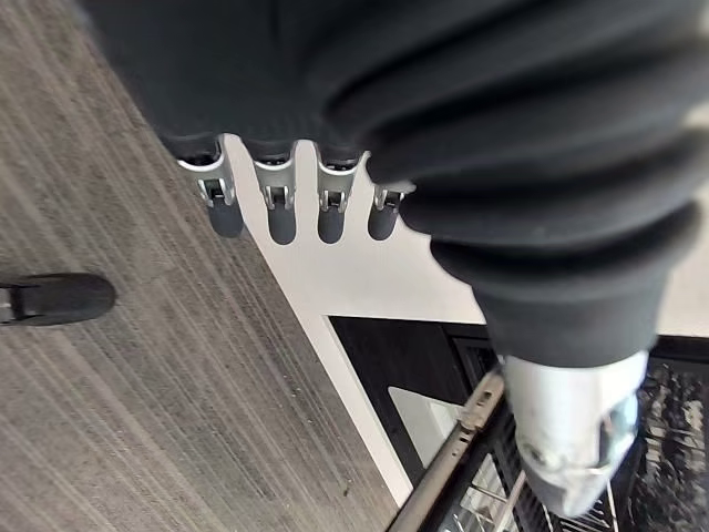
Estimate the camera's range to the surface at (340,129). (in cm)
6.9 centimetres
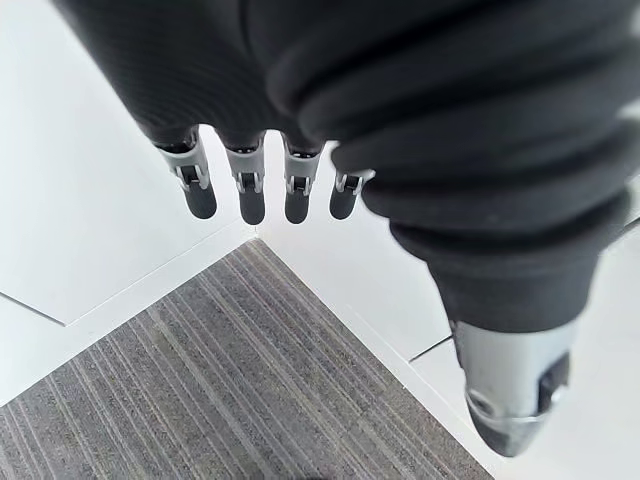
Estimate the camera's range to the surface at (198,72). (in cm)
6.5 centimetres
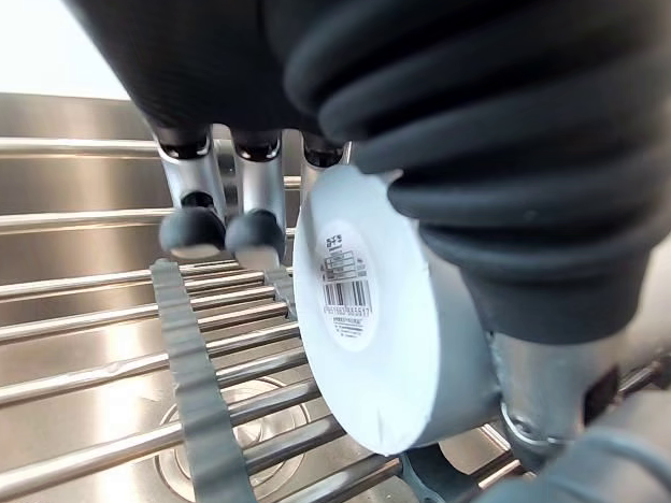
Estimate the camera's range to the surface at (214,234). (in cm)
11.8 centimetres
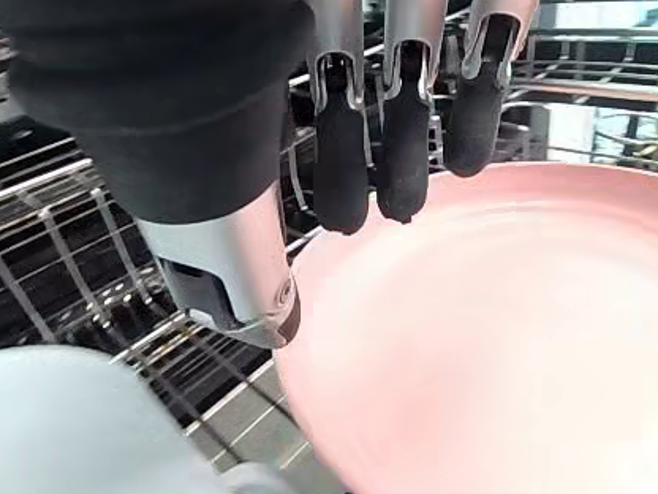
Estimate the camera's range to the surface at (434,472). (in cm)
15.6 centimetres
